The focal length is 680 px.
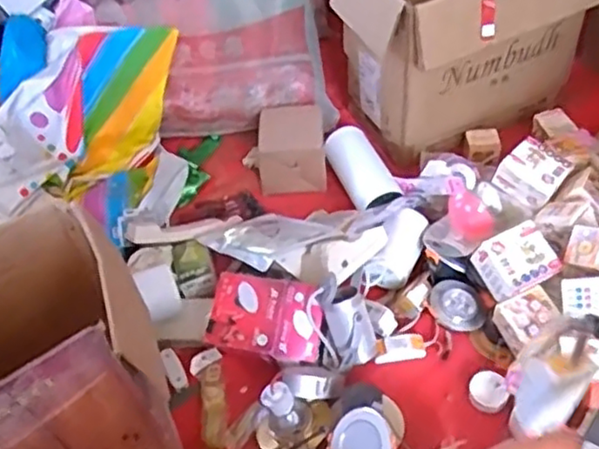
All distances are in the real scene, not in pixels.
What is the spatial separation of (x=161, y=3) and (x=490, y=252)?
756 millimetres

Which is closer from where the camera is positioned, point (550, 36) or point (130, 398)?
point (130, 398)

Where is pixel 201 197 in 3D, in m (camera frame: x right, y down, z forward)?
(-0.169, -0.046, 1.180)

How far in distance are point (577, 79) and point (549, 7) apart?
0.234 m

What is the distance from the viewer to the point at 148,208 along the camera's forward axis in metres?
1.085

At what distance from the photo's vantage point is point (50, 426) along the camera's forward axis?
549mm

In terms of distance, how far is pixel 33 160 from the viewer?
117.0 cm

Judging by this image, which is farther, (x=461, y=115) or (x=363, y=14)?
(x=461, y=115)

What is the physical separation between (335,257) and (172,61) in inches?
19.41

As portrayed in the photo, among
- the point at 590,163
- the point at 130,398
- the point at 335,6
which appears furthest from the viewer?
the point at 335,6

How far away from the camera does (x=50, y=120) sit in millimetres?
1155

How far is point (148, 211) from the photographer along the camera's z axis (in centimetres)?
108.0

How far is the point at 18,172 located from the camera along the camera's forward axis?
3.706 feet

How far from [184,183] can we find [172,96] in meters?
0.155

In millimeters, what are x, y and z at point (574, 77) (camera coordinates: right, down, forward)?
(510, -272, 1253)

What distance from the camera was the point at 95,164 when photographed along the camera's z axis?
1.207 meters

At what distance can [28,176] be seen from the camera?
1.123m

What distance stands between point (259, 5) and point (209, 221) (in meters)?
0.399

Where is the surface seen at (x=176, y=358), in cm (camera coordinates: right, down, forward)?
(-17.3, 18.9, 96.1)

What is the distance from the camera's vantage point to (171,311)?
97.3 cm

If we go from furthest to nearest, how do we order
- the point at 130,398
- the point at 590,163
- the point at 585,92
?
the point at 585,92
the point at 590,163
the point at 130,398

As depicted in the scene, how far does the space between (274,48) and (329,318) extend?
0.526 meters

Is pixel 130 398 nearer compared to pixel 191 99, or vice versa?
pixel 130 398
